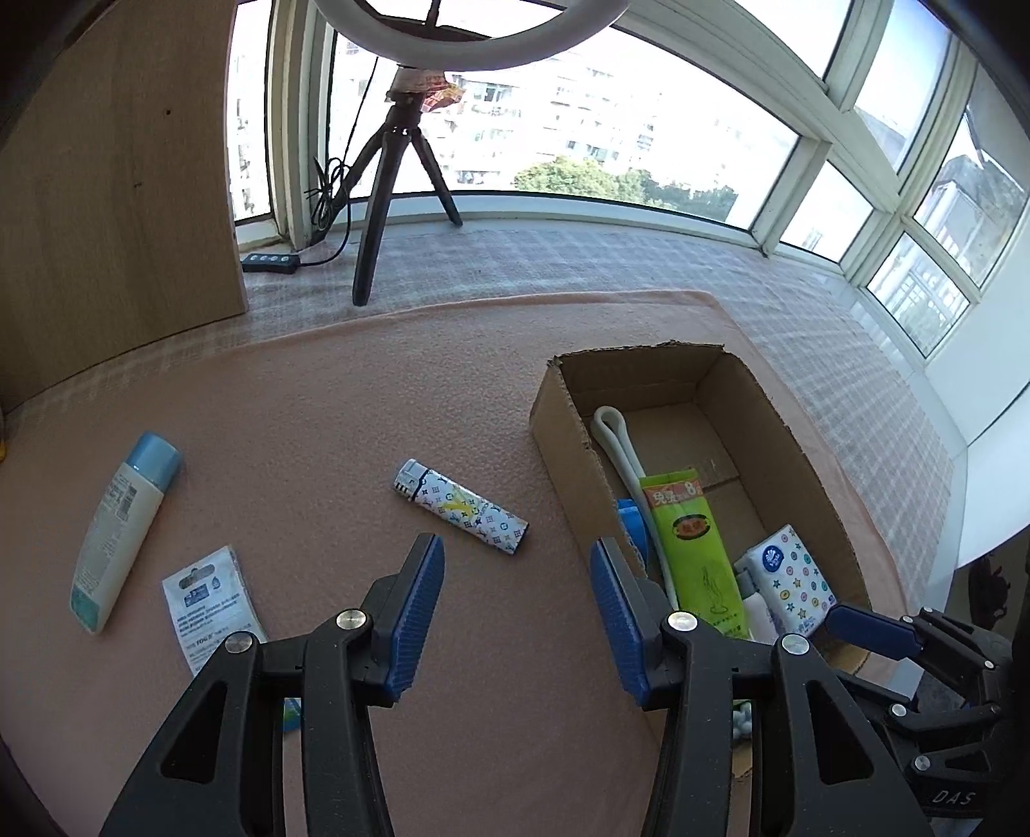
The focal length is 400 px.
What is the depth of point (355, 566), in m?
0.201
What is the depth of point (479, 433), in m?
0.268
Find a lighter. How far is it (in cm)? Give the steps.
Position in the image: (459, 505)
Edge pixels: (398, 473), (521, 540)
Size in pixels = sqrt((521 - 398)**2 + (540 - 473)**2) = 140 px
True size ~ 8.2 cm
Distance = focal length * true size / size in pixels = 400 * 8.2 / 140 = 23.4 cm
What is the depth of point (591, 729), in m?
0.173
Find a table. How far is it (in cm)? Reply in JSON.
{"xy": [322, 413], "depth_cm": 25.1}
